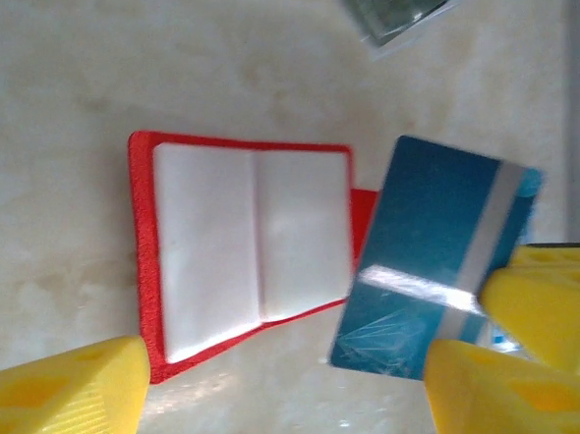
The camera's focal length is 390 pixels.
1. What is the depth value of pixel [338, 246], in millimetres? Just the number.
262
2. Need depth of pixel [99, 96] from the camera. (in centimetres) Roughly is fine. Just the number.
17
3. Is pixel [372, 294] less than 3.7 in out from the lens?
Nope.
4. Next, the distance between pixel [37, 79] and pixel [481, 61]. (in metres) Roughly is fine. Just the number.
0.39
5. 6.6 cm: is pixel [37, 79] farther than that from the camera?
Yep.
